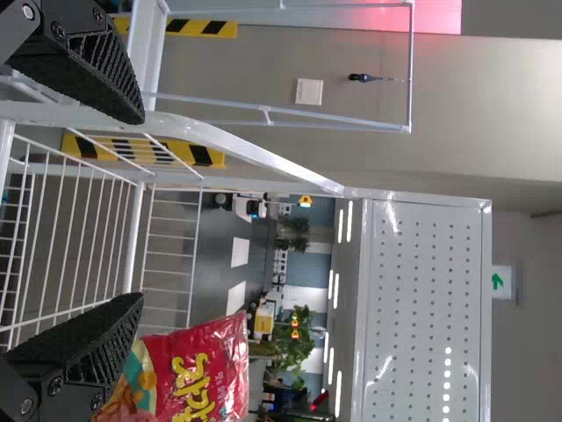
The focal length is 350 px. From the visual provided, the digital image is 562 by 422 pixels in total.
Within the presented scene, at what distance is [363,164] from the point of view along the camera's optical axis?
1.547 metres

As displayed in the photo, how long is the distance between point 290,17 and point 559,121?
1311 millimetres

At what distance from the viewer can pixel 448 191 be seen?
71.70 inches

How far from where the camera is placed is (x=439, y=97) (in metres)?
1.569

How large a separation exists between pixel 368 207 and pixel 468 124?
4.296 feet

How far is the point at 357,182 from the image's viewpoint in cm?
179.9

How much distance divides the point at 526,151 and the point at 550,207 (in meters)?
0.688

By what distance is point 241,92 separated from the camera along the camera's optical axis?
5.359 ft

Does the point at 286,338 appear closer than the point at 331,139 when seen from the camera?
No

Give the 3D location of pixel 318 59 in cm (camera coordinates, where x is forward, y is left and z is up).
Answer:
(163.0, -18.0, 70.3)

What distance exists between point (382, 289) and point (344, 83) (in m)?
1.315

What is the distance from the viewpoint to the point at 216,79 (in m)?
1.653

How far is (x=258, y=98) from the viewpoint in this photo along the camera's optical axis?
1624mm

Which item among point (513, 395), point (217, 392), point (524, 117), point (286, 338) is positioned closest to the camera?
point (217, 392)

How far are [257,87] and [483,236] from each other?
1344mm

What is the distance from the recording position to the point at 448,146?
1534mm

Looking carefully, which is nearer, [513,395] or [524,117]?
[524,117]

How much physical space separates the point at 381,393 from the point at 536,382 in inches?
90.61

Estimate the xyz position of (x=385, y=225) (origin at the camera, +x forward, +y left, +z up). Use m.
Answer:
(0.508, -0.155, -0.026)

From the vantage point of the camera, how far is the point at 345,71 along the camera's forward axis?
1.612m

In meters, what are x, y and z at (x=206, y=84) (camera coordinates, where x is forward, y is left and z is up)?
(1.653, 0.353, 0.590)

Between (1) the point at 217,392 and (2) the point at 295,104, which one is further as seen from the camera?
(2) the point at 295,104

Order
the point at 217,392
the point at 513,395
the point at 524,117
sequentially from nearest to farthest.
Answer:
the point at 217,392 < the point at 524,117 < the point at 513,395
